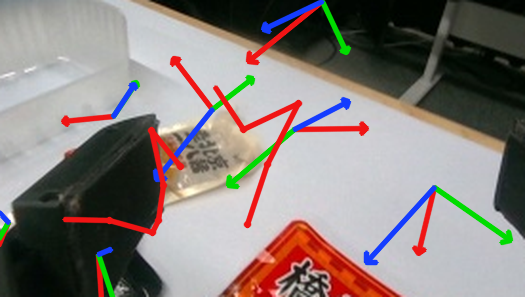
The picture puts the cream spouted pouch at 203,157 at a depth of 37.0 centimeters.
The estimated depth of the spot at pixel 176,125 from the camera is 42.4 centimeters.
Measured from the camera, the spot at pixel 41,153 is 38.2 centimeters away.
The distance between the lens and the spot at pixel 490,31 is 150.3 centimeters.
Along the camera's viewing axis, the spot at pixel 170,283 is 29.1 centimeters out.
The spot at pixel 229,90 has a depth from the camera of 47.9 centimeters.
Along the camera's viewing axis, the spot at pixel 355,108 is 46.8 centimeters out.
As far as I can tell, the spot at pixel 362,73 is 179.0 centimeters from the camera.
